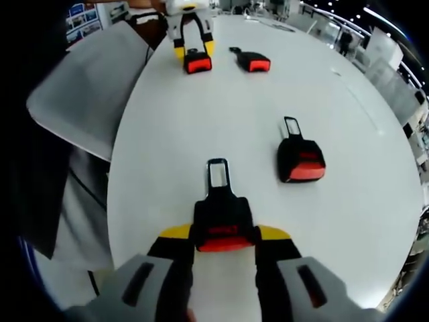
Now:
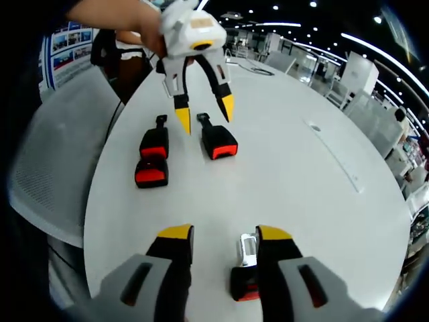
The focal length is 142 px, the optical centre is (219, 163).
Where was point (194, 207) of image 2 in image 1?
[237, 99]
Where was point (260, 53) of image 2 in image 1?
[279, 15]
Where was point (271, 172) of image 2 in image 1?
[300, 87]
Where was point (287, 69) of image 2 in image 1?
[308, 30]
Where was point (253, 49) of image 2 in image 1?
[271, 11]
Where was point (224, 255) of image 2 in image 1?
[269, 136]
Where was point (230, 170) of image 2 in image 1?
[265, 80]
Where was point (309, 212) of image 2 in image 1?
[337, 124]
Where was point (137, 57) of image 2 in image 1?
[153, 19]
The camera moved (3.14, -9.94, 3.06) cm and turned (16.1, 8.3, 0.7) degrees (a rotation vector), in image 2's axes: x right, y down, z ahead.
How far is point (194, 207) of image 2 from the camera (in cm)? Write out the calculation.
Match in image 1: (237, 99)
Lens distortion: too large to triangulate
Estimated depth ≈ 18.8 cm
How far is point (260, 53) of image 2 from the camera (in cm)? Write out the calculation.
Match in image 1: (279, 15)
Lens distortion: too large to triangulate
Estimated depth ≈ 406.8 cm
